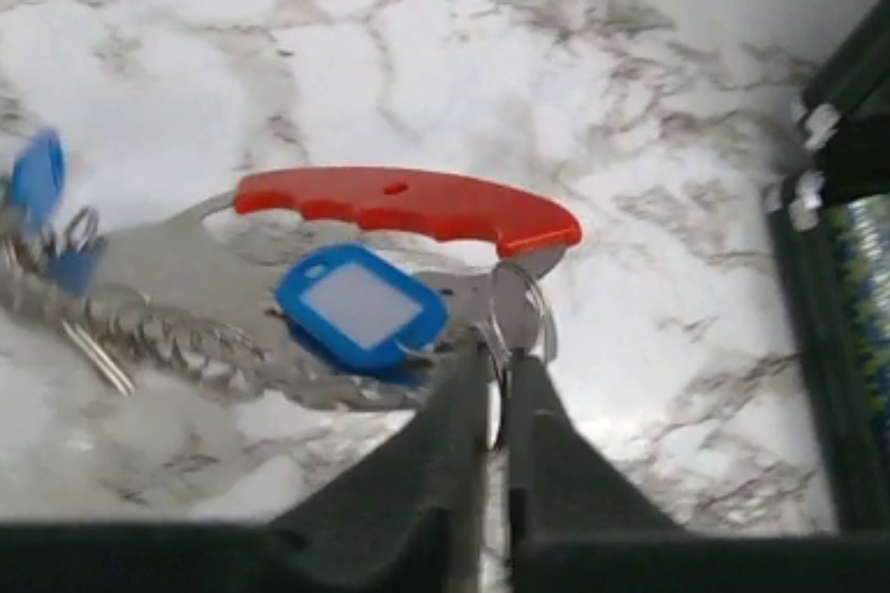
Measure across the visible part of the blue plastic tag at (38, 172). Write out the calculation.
True size ≈ 3.4 cm
Edge pixels: (30, 230), (44, 129)
Apparent size = sqrt((44 - 30)^2 + (230 - 129)^2) = 102 px
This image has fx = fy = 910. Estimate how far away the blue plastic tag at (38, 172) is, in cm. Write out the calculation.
Depth = focal length * true size / apparent size = 910 * 3.4 / 102 = 30.3 cm
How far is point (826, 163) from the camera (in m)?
0.425
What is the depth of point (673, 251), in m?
0.418
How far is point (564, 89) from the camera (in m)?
0.404
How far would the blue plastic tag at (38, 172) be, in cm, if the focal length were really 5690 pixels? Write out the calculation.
Depth = focal length * true size / apparent size = 5690 * 3.4 / 102 = 189.7 cm
